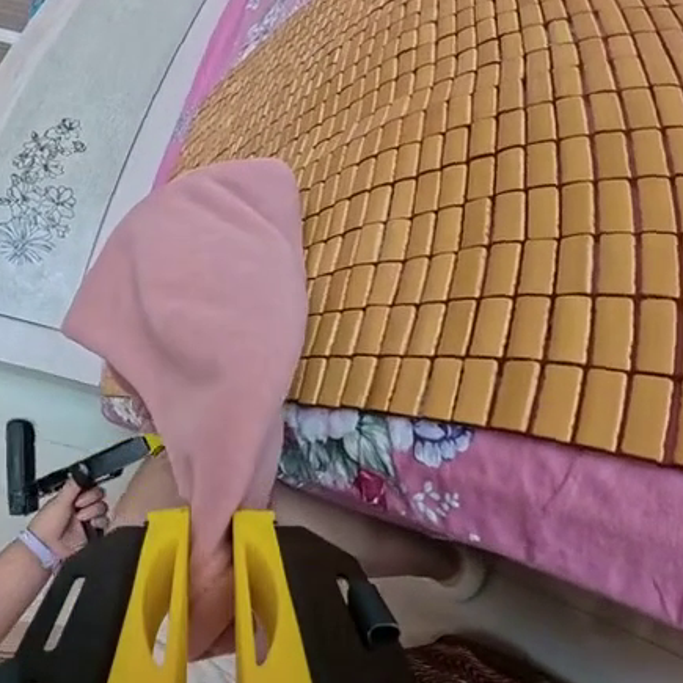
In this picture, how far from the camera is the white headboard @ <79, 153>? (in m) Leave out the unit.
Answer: 0.863
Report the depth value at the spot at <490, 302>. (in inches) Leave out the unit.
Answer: 9.4
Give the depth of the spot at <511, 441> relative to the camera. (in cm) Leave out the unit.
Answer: 20.5
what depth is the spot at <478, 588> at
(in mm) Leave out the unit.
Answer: 595
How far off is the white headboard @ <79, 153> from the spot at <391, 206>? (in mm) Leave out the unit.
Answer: 862
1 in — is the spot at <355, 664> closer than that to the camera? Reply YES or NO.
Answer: NO
